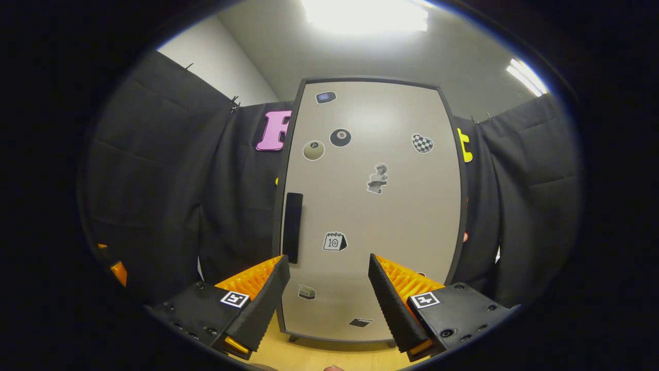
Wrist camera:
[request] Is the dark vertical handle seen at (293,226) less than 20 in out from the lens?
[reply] yes
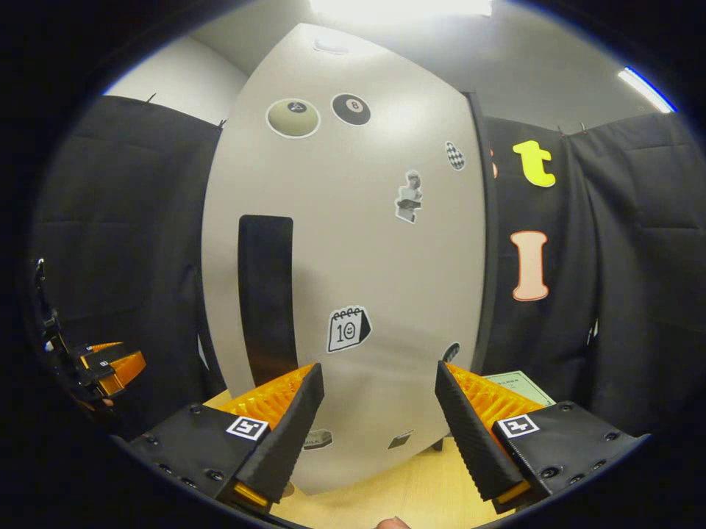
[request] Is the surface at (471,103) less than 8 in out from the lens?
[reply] no
